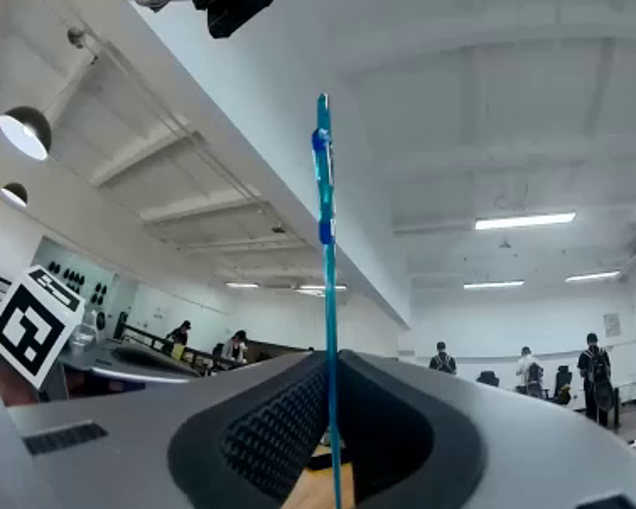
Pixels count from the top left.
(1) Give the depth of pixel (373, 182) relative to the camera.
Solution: 3185 millimetres.
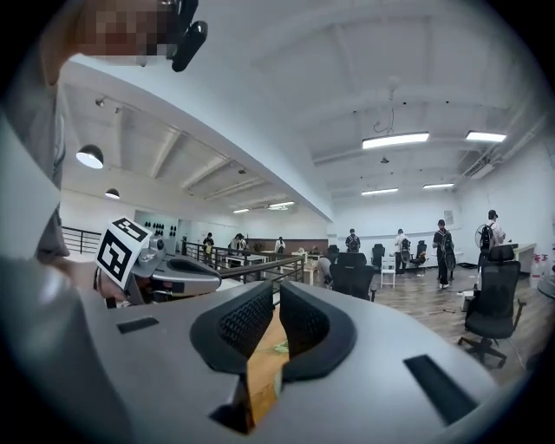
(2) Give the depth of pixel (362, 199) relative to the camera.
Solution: 4886 millimetres.
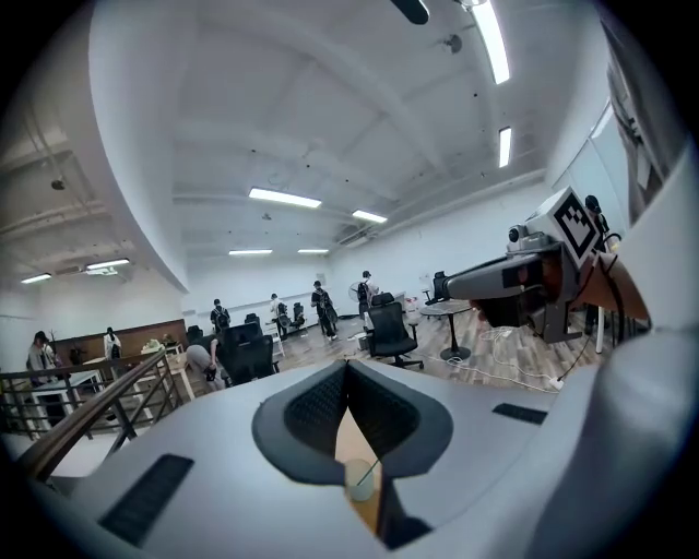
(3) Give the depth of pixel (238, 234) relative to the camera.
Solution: 4013 millimetres.
